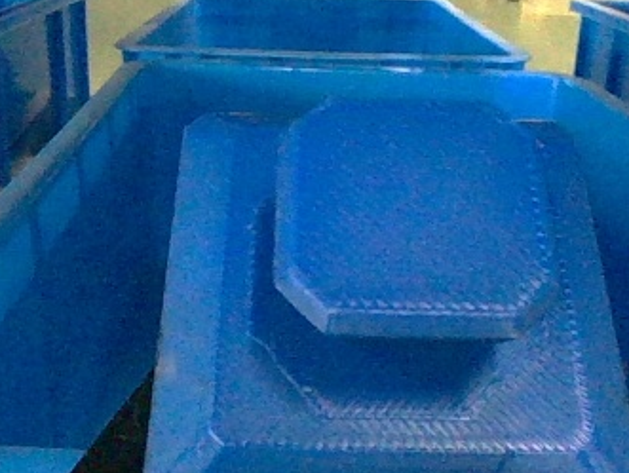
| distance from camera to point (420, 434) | 63 mm |
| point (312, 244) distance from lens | 61 mm |
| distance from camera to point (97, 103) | 425 mm |
